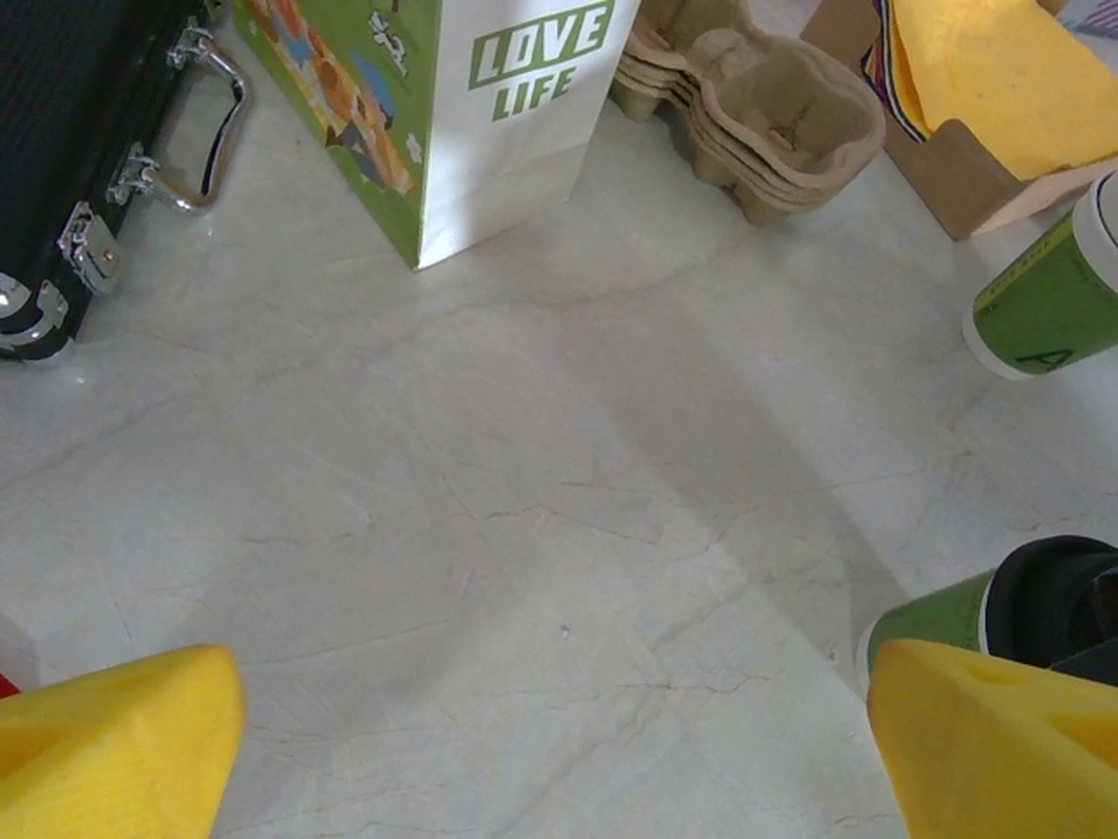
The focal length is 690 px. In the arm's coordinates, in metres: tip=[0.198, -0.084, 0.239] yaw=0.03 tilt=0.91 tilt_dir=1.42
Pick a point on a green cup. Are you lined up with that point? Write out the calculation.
Green cup: pixel (1045, 315)
Going straight down, the gripper lands at: (436, 724)
Offset right in the image ≈ 0.322 m
Offset up in the image ≈ 0.205 m
Image right, in the arm's axes = (cos(yaw), sin(yaw)) = (cos(0.03), sin(0.03)) = (1.000, 0.030)
Image up, in the arm's axes = (-sin(yaw), cos(yaw)) = (-0.030, 1.000)
Move = offset right × image right + offset up × image up = 0.322 × (1.000, 0.030) + 0.205 × (-0.030, 1.000) = (0.316, 0.215) m
New position = tip + move = (0.198, -0.084) + (0.316, 0.215) = (0.514, 0.131) m
Length of the move = √(0.316² + 0.215²) = 0.382 m
Lined up (within 0.02 m)? 0.382 ≥ 0.02, so no
